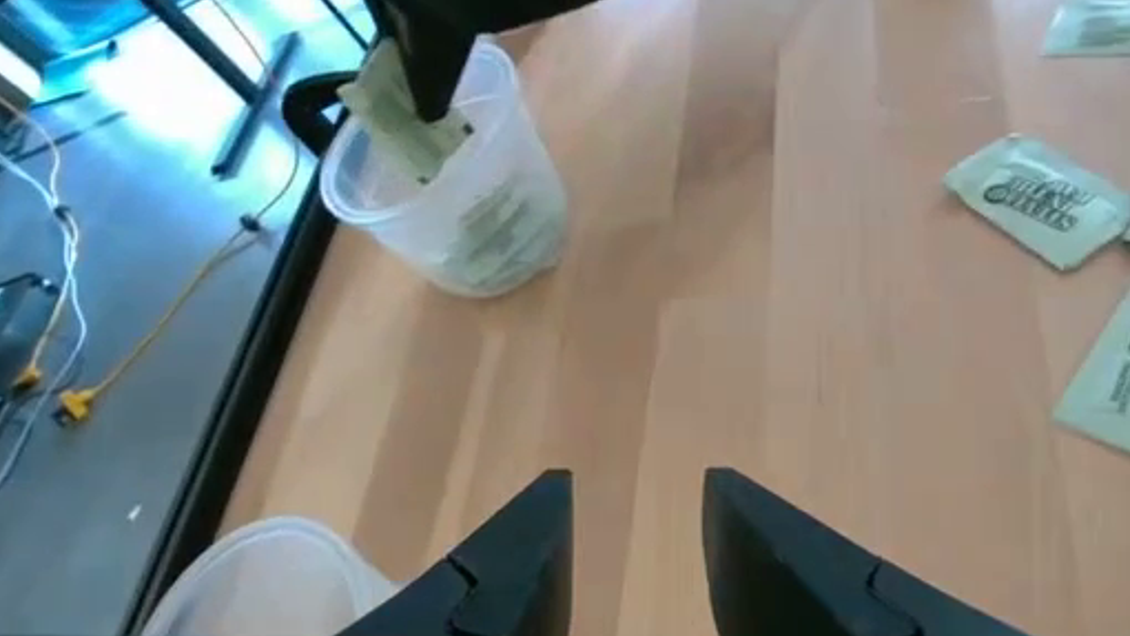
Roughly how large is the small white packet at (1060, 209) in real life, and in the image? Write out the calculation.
Real span ≈ 6.0 cm
Edge pixels: (980, 153), (1107, 242)
Apparent span = √((1107 − 980)² + (242 − 153)²) = 155 px
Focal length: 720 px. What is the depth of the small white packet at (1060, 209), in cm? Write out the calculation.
Depth = focal length × real span / apparent span = 720 × 6.0 / 155 = 27.9 cm
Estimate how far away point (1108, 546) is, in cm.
20.2
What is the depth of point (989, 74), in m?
0.300
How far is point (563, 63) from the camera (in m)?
0.453
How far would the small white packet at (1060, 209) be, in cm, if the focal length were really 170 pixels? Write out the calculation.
Depth = focal length × real span / apparent span = 170 × 6.0 / 155 = 6.6 cm
